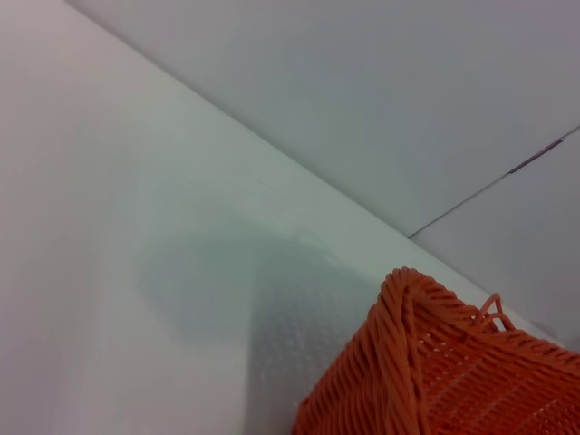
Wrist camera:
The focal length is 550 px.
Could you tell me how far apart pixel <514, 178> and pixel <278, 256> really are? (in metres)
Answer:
0.195
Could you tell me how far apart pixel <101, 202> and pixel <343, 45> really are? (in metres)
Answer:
0.181
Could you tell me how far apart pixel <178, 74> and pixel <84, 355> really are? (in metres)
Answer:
0.216
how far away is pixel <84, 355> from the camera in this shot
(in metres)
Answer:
0.217
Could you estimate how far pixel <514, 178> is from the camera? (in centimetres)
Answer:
40.9
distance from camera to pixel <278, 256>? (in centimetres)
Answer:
33.6
